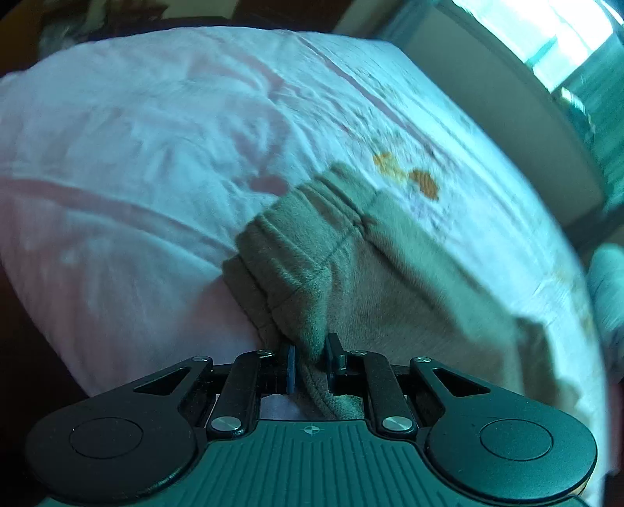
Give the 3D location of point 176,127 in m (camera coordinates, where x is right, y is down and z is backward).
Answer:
(-0.115, -0.121, -0.207)

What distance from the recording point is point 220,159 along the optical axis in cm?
21.7

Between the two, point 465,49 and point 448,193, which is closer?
point 448,193

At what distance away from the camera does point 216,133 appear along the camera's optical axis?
0.747 feet

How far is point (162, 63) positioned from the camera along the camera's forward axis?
0.775 ft

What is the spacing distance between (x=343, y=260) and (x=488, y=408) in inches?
4.35

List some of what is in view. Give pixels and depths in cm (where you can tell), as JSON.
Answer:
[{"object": "orange printed motif", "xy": [410, 175], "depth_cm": 38.5}, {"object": "pale pink sheet", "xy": [136, 155], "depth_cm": 17.5}, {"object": "bright window", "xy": [546, 35]}]

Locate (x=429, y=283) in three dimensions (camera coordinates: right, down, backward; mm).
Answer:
(73, 8, -170)

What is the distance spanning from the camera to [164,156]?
188mm

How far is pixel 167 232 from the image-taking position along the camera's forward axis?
166mm

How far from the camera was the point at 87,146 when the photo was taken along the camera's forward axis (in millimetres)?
155

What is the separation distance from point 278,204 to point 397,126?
1.296ft

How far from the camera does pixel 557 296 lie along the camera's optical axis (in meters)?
0.522

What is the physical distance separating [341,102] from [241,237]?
0.341 m

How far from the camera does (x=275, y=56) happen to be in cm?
36.3

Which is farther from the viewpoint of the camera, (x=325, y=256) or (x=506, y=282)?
(x=506, y=282)

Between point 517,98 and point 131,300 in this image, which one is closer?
point 131,300

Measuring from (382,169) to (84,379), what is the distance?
0.370 meters
